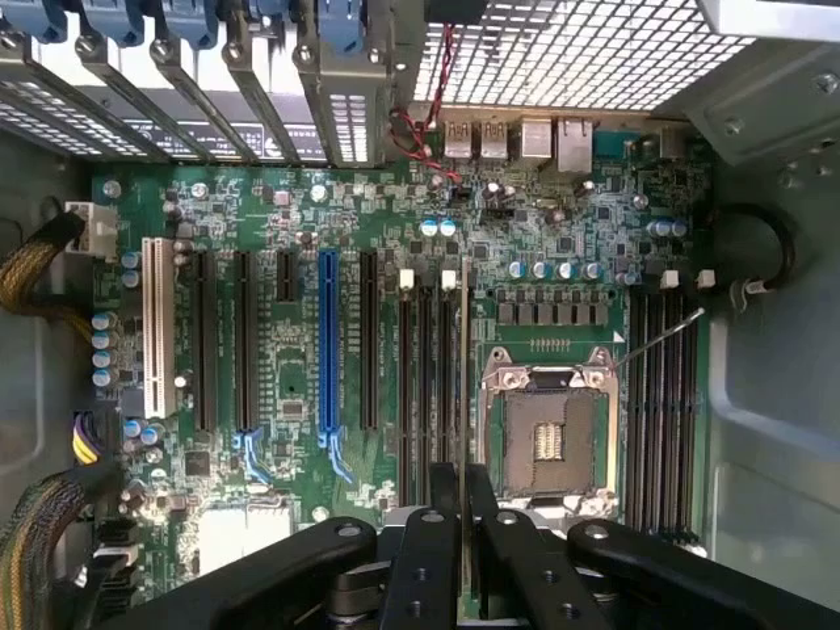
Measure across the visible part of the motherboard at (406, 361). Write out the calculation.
Physical span ≈ 27.1 cm
Opposite edges: (95, 383), (628, 347)
Span in the image = √((628 - 95)² + (383 - 347)²) = 534 px
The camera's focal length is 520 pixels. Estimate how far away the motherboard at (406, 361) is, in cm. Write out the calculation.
Depth = focal length × physical span / span in the image = 520 × 27.1 / 534 = 26.4 cm
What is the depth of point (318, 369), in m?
0.265
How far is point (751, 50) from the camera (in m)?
0.171
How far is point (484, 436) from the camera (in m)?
0.273
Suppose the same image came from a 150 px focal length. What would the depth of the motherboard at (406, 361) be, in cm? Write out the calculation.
Depth = focal length × physical span / span in the image = 150 × 27.1 / 534 = 7.6 cm
